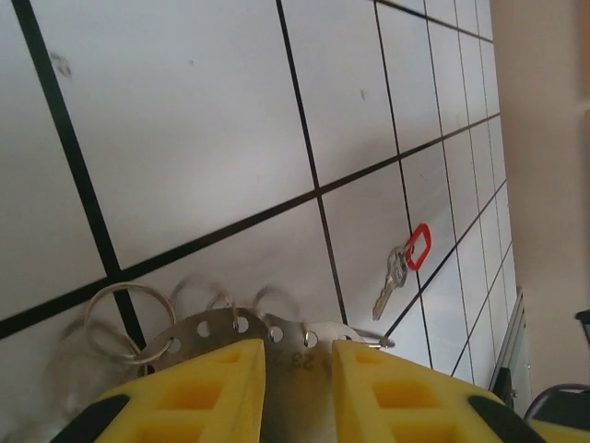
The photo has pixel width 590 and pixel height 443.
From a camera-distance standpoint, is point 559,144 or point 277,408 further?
point 559,144

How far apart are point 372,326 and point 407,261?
0.059 meters

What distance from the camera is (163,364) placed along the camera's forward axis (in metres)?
0.102

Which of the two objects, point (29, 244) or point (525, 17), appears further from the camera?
point (525, 17)

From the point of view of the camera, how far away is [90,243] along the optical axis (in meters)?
0.094

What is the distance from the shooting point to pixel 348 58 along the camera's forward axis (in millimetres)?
200

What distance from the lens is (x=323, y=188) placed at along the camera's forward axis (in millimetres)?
176

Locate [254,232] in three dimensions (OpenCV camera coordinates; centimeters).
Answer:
(-1.5, 0.3, 14.0)

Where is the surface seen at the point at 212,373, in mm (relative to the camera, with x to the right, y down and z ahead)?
(-16, 30, 74)

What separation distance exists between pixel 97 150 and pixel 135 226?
23 mm

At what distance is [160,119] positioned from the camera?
111 mm

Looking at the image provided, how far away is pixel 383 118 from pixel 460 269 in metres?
0.195

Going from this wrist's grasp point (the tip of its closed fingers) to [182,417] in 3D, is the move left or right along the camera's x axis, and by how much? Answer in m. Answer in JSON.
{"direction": "left", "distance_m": 0.020}

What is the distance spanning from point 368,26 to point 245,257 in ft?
0.550

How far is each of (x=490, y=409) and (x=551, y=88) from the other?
638mm

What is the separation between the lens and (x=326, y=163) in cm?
17.9

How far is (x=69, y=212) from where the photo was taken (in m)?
0.091

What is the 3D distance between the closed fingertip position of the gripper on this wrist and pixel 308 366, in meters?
0.007

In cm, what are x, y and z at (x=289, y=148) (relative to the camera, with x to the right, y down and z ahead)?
(-0.2, -3.3, 15.8)

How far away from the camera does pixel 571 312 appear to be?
611 mm

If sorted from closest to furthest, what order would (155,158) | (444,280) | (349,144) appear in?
(155,158)
(349,144)
(444,280)

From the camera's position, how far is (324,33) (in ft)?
0.596

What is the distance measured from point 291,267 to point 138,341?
2.76 inches

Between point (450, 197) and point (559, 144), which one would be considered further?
point (559, 144)

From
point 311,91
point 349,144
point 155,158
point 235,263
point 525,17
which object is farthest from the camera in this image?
point 525,17

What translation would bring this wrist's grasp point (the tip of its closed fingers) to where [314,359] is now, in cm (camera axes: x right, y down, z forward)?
(0.4, 0.3, 0.6)

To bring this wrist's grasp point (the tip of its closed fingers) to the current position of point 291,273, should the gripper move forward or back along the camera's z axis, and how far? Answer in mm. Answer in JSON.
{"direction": "forward", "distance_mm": 62}
